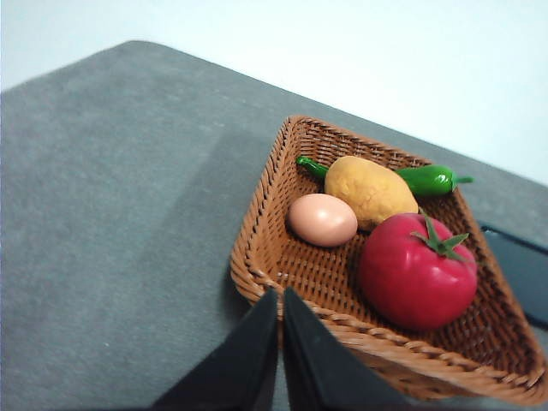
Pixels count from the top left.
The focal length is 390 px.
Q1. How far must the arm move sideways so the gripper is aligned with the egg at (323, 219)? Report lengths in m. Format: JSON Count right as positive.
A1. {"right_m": 0.033}

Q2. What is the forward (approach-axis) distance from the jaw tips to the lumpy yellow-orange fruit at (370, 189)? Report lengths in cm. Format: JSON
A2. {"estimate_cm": 22.1}

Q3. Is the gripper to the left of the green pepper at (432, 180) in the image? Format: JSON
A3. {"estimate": true}

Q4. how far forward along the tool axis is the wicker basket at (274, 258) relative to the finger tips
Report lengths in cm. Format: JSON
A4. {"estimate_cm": 15.7}

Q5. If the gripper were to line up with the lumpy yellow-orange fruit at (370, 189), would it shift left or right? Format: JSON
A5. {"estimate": "right"}

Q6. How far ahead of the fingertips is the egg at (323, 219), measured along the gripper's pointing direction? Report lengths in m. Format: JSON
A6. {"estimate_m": 0.184}

